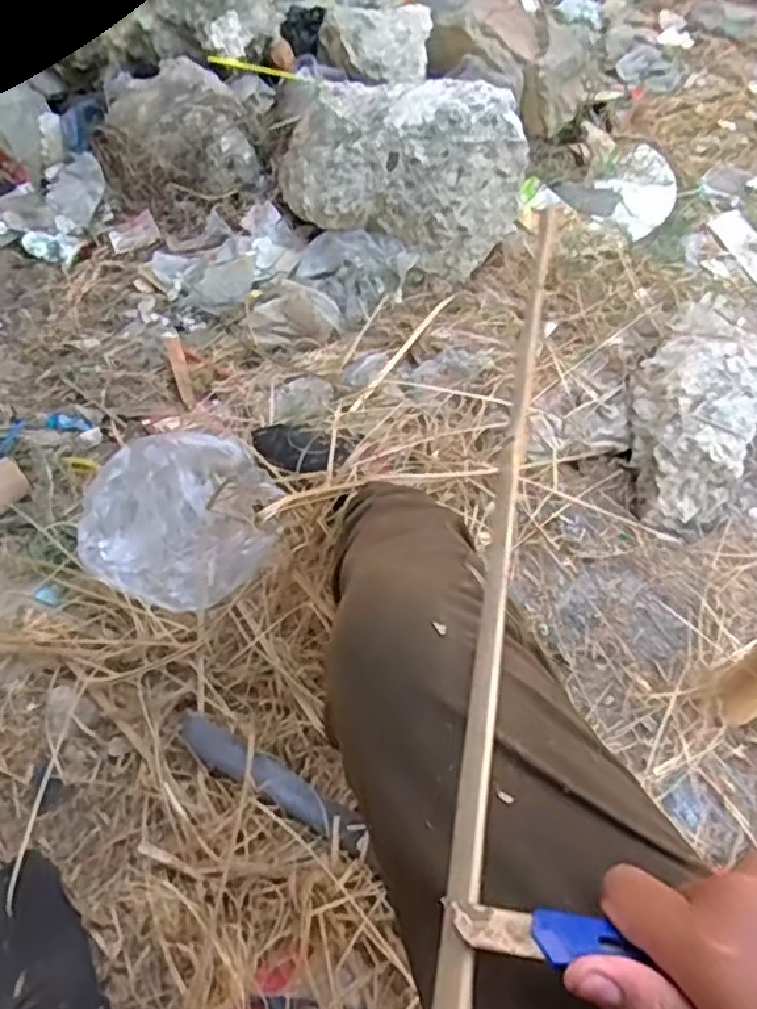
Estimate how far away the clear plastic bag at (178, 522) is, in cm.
77.9
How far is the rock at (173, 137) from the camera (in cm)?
117.4
